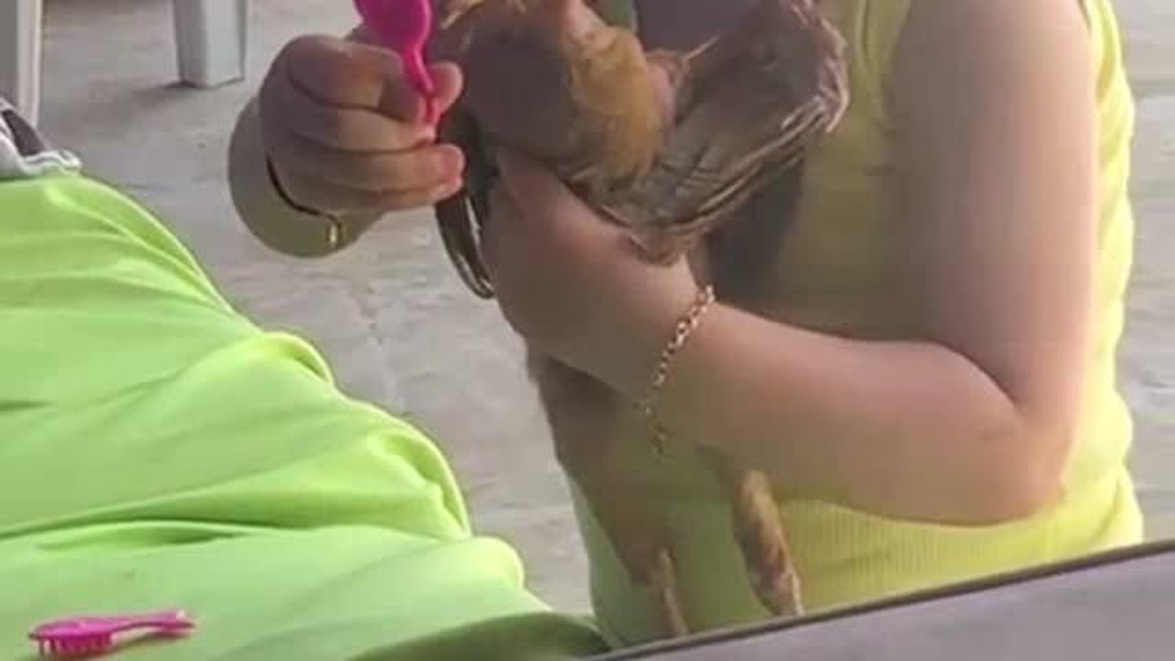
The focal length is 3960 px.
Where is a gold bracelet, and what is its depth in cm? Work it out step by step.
Position in the image: (669, 362)
Endpoints: (654, 448), (705, 287)
Span in the image = sqrt((705 - 654)**2 + (448 - 287)**2) = 169 px
True span ~ 5.8 cm
Depth = focal length * true span / span in the image = 3960 * 5.8 / 169 = 135.9 cm
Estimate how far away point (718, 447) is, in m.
1.39
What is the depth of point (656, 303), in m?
1.34
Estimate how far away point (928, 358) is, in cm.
139.4
